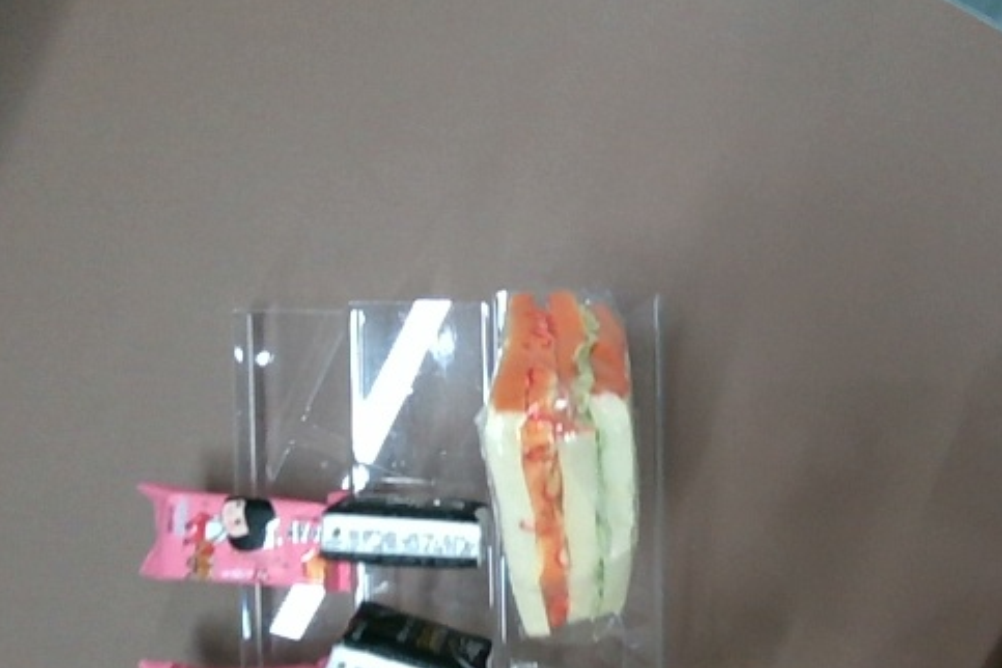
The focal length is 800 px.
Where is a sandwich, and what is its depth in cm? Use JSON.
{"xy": [559, 428], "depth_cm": 26.4}
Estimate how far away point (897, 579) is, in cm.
53.5
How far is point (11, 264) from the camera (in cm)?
48.7
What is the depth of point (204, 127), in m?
0.490
